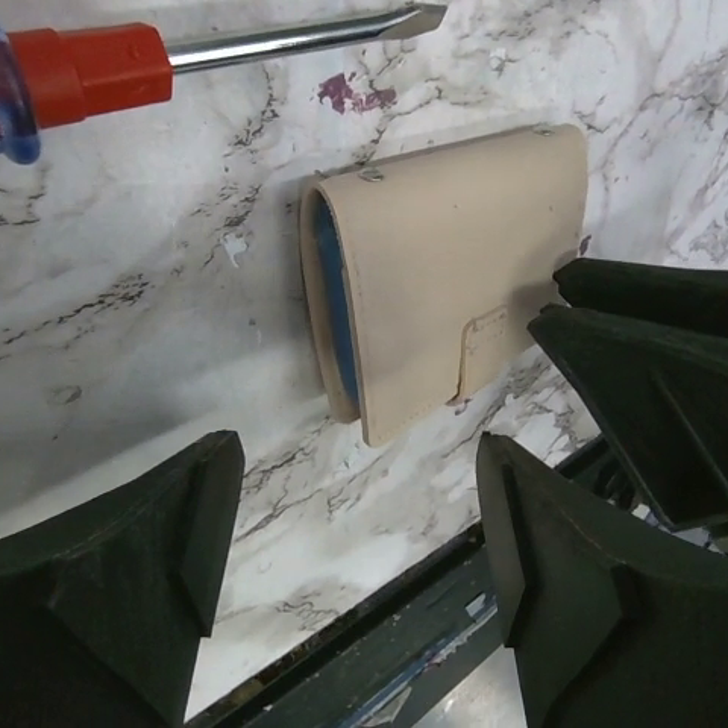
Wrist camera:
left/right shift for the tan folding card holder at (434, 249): Right: 0.021 m
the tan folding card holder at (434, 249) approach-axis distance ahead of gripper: 0.050 m
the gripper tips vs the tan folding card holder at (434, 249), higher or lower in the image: Lower
